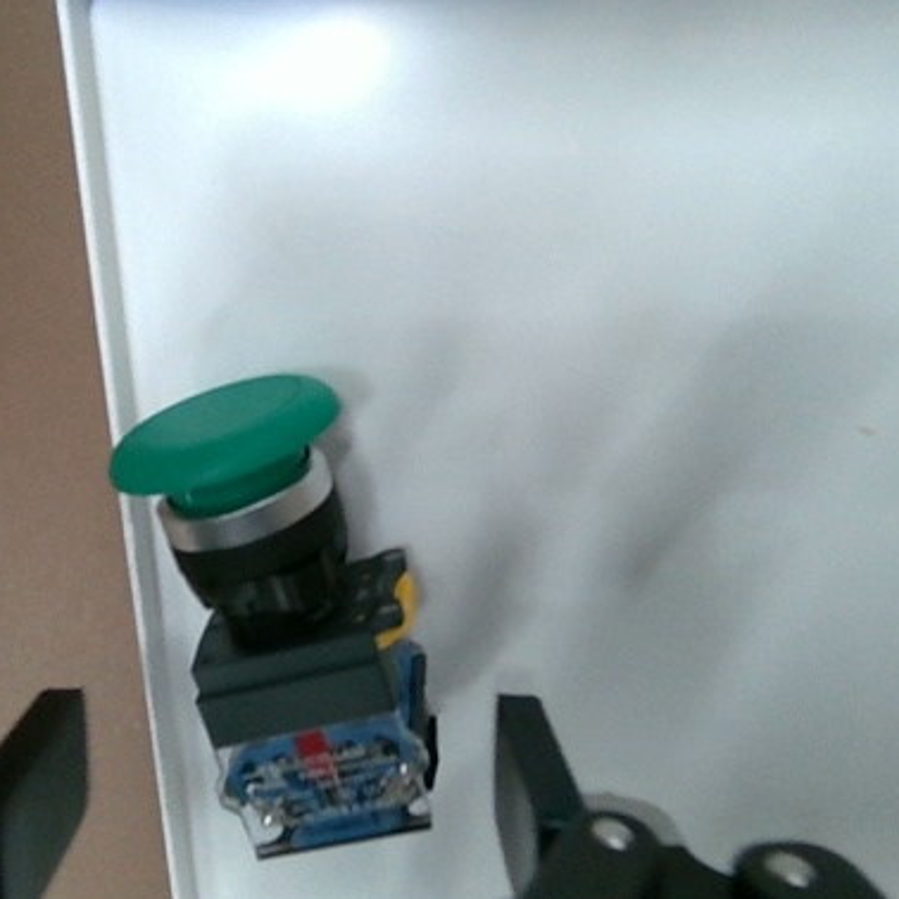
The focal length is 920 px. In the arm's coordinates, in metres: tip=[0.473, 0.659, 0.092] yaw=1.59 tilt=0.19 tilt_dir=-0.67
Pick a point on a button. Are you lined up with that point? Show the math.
Button: at (305, 633)
Going straight down, the gripper lands at: (299, 730)
Offset right in the picture ≈ 0.001 m
Offset up in the picture ≈ 0.018 m
Picture right, in the arm's axes = (cos(yaw), sin(yaw)) = (cos(1.59), sin(1.59)) = (-0.019, 1.000)
Picture up, in the arm's axes = (-sin(yaw), cos(yaw)) = (-1.000, -0.019)
Move = offset right × picture right + offset up × picture up = 0.001 × (-0.019, 1.000) + 0.018 × (-1.000, -0.019) = (-0.018, 0.001) m
Goal = tip + move = (0.473, 0.659) + (-0.018, 0.001) = (0.455, 0.660) m
Distance to move = √((-0.018)² + 0.001²) = 0.018 m
Lined up (within 0.02 m)? 0.018 < 0.02, so yes
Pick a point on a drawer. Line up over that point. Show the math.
Drawer: at (662, 186)
Going straight down, the gripper lands at: (299, 730)
Offset right in the picture ≈ 0.062 m
Offset up in the picture ≈ 0.095 m
Picture right, in the arm's axes = (cos(yaw), sin(yaw)) = (cos(1.59), sin(1.59)) = (-0.019, 1.000)
Picture up, in the arm's axes = (-sin(yaw), cos(yaw)) = (-1.000, -0.019)
Move = offset right × picture right + offset up × picture up = 0.062 × (-0.019, 1.000) + 0.095 × (-1.000, -0.019) = (-0.096, 0.060) m
Goal = tip + move = (0.473, 0.659) + (-0.096, 0.060) = (0.377, 0.719) m
Distance to move = √((-0.096)² + 0.060²) = 0.113 m
Lined up before moving (within 0.02 m)? 0.113 ≥ 0.02, so no
